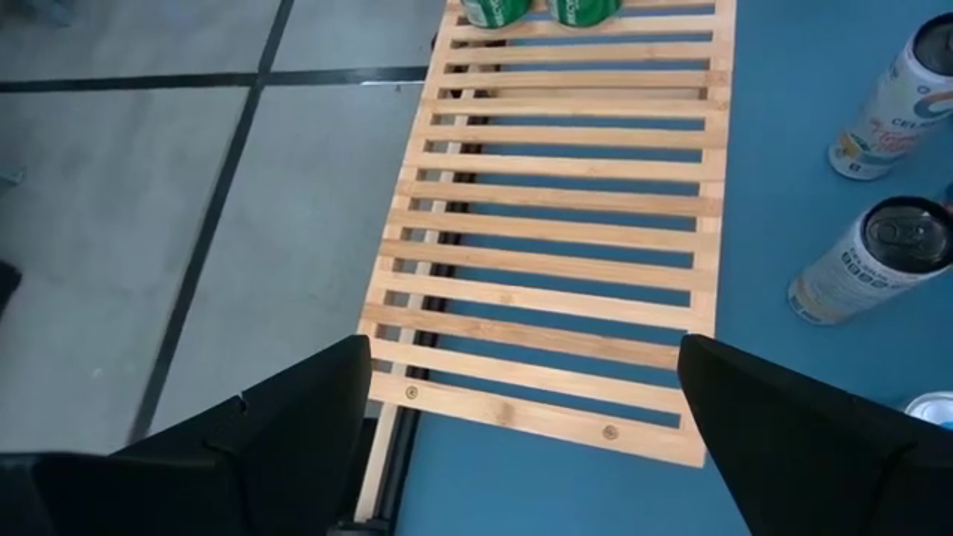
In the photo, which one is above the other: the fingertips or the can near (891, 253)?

the can near (891, 253)

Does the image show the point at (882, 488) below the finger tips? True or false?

true

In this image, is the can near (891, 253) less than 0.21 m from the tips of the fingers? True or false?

false

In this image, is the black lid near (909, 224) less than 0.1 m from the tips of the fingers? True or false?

false

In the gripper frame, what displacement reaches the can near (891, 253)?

right: 0.254 m; down: 0.038 m; forward: 0.198 m

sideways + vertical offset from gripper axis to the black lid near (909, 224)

right: 0.269 m; down: 0.021 m

